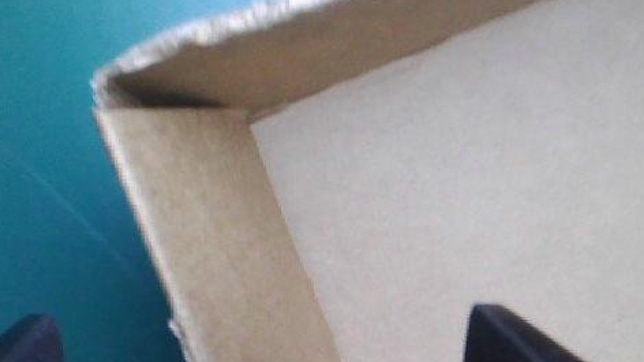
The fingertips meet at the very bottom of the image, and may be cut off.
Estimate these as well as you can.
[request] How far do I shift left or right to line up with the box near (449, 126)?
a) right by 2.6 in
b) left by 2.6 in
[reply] a
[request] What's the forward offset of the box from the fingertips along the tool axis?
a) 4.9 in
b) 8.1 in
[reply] a
